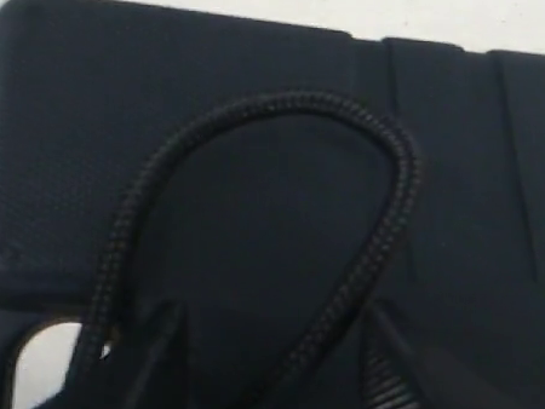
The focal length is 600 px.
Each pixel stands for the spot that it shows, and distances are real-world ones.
### Can you measure the spot at pixel column 1, row 253 to the spot at pixel column 175, row 154?
Roughly 4.0 cm

### how far away is the spot at pixel column 424, row 133 from the camera in this shot
Roughly 14.6 cm

### does the spot at pixel column 403, row 405 sit closer to the lens than the spot at pixel column 175, row 154 does
Yes

### depth of the spot at pixel column 217, row 391
Roughly 12.1 cm

### Based on this photo, what's the distance between the spot at pixel column 403, row 405 and the spot at pixel column 75, row 126?
Roughly 8.9 cm

### depth of the spot at pixel column 75, row 126
Roughly 13.2 cm

